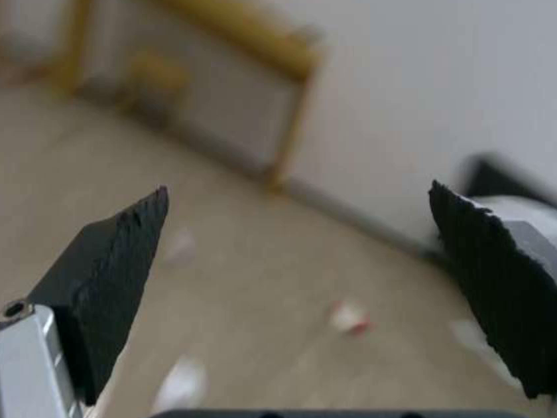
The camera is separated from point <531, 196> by 2.9 m.
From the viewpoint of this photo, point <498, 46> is 2.5 m away.
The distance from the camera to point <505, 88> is 2.6 m.
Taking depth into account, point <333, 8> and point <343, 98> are 0.5 m apart.
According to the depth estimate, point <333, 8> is 2.3 m from the camera.
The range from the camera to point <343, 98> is 2.4 m.
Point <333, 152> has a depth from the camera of 2.5 m.
